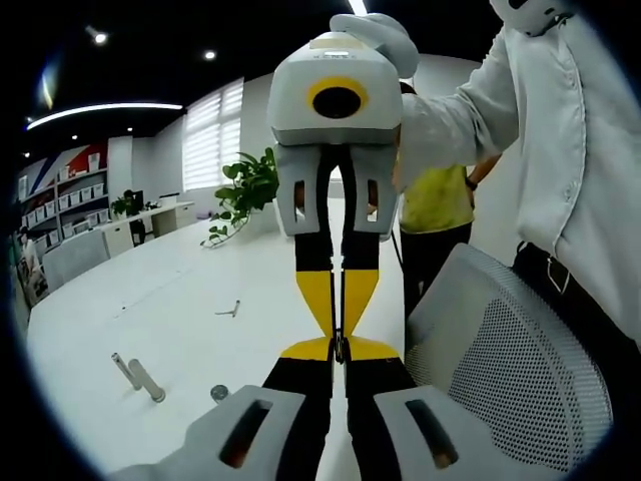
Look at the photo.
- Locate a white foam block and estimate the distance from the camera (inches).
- I'd need a view that shows the white foam block, and this one doesn't.
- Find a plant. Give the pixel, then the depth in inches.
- (245, 191), 30 inches
